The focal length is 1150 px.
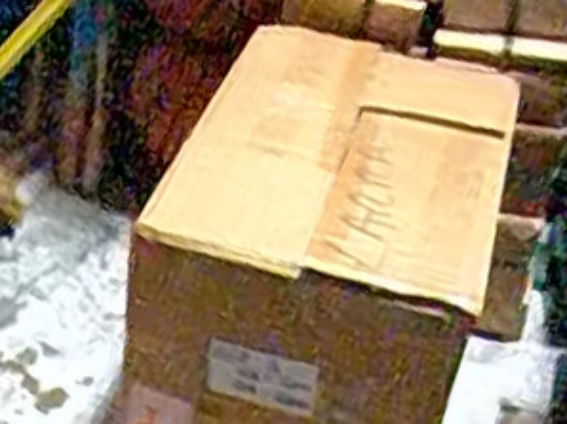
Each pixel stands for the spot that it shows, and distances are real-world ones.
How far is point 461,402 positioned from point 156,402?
509 mm

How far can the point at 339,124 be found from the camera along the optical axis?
1450 mm

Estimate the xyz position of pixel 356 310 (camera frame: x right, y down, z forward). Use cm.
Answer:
(7.0, 9.6, 114.5)

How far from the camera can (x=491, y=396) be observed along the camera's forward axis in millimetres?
1638

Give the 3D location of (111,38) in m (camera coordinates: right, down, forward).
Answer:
(-0.280, -0.283, 1.852)

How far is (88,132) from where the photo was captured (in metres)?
1.964

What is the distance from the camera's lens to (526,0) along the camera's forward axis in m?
1.571

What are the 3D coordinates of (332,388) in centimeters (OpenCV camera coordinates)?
(4.9, 18.2, 121.1)

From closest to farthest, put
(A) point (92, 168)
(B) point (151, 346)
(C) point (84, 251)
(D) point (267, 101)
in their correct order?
(B) point (151, 346) → (D) point (267, 101) → (C) point (84, 251) → (A) point (92, 168)

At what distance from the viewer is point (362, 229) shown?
4.019 ft

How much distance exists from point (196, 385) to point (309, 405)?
5.26 inches

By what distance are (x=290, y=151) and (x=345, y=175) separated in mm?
105

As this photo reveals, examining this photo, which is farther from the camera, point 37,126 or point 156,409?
point 37,126

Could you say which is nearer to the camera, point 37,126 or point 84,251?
point 84,251

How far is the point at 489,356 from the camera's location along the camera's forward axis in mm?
1665

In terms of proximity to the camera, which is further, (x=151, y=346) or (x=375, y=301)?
(x=151, y=346)

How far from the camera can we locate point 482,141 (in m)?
1.379

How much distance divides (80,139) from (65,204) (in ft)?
0.471

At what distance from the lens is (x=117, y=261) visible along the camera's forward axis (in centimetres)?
180.8

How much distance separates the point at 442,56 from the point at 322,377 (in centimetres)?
50.5

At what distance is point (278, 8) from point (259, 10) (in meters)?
0.050

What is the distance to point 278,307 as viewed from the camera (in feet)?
3.870

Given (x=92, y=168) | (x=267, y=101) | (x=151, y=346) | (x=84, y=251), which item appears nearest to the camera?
(x=151, y=346)
